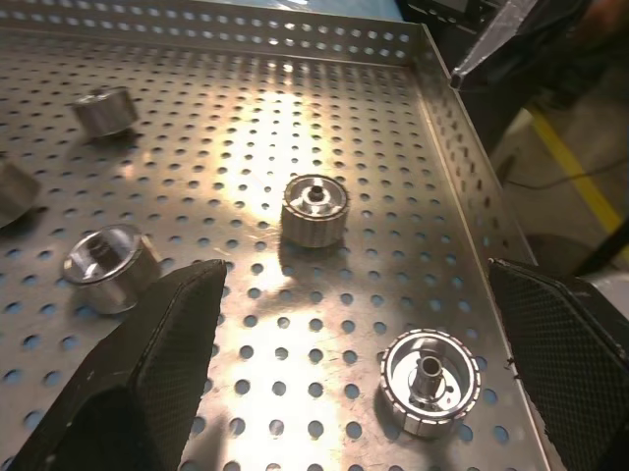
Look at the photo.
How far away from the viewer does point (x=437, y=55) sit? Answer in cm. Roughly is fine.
Point (x=437, y=55) sits about 30 cm away.
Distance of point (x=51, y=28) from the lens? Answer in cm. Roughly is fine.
Close to 36 cm.
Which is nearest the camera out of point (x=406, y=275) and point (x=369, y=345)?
Closer: point (x=369, y=345)
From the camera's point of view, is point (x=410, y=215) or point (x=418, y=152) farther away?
Probably point (x=418, y=152).
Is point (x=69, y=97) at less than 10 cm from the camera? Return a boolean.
false
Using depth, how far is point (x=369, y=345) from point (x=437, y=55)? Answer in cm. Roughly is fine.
25 cm or so.
